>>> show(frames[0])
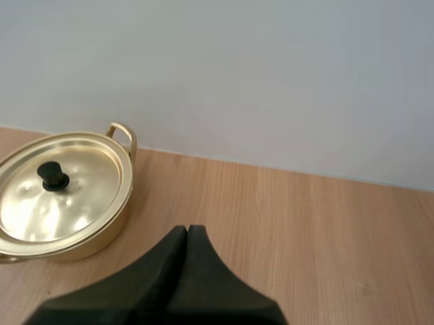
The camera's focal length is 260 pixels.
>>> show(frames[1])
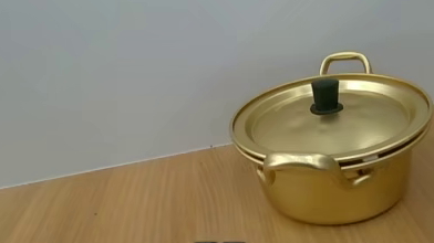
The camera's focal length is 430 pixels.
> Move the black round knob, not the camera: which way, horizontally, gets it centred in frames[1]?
left
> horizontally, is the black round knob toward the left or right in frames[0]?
left
